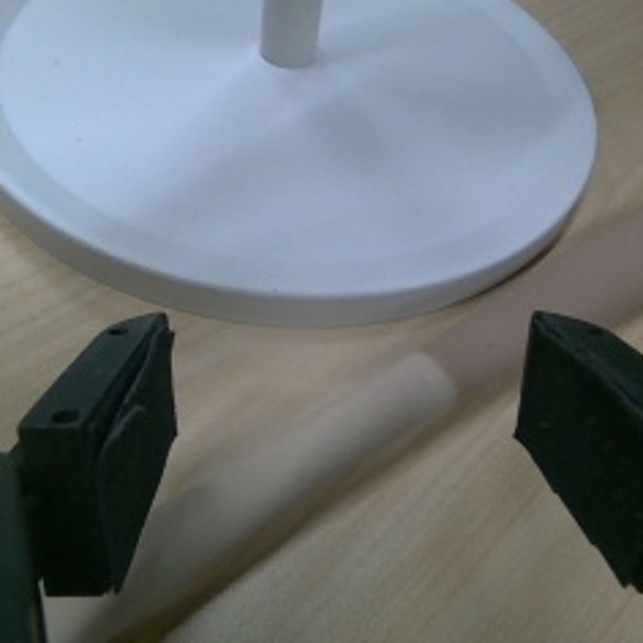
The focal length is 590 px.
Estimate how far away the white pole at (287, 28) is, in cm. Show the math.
Real span ~ 1.7 cm
Edges: (262, 28), (317, 28)
Span in the image = 317 - 262 = 55 px
Depth = focal length * real span / span in the image = 590 * 1.7 / 55 = 18.2 cm
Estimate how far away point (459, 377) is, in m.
0.132
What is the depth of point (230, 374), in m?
0.138
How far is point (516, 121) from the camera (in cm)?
19.1
